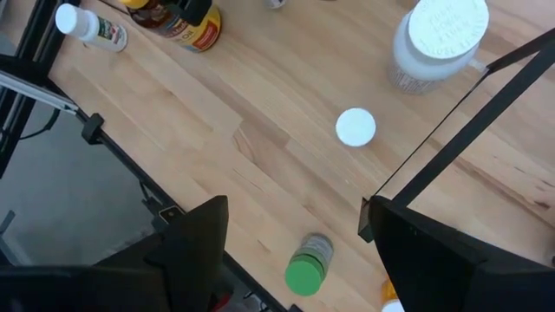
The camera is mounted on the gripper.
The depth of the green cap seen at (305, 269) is 33.2 cm.
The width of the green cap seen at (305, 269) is 4.3 cm.
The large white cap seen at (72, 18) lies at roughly 42.1 cm from the camera.
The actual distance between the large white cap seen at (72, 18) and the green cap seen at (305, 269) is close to 49.5 cm.
